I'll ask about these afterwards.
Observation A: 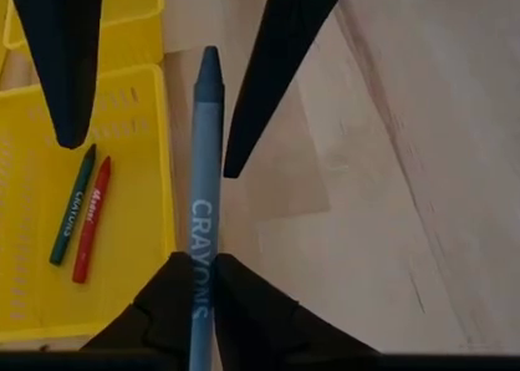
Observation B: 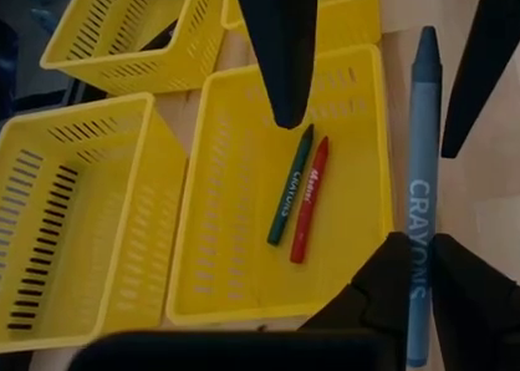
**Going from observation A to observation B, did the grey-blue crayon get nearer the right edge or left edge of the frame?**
Right edge

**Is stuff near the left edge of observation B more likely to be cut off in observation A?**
Yes

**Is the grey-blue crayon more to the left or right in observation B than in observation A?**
Right

